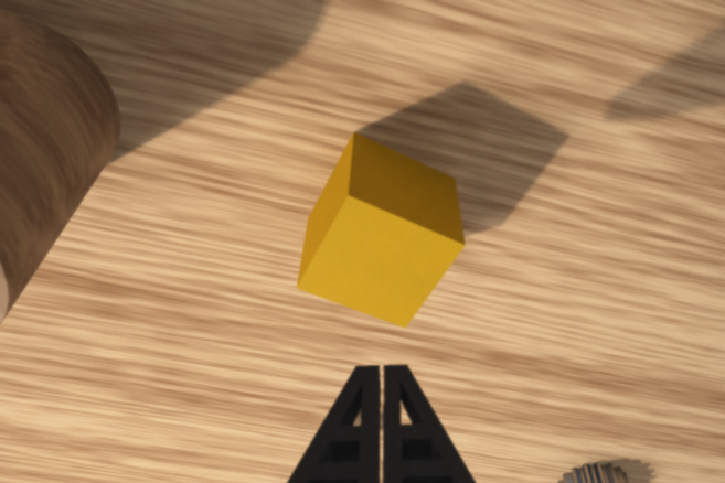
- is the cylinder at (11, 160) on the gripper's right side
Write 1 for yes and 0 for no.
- 0
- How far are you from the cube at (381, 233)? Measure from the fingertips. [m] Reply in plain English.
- My estimate: 0.033 meters.
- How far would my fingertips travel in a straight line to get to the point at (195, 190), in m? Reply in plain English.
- I'd put it at 0.078 meters.
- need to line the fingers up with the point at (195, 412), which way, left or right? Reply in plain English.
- The point at (195, 412)? left.
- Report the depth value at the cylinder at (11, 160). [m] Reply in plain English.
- Estimated at 0.118 meters.
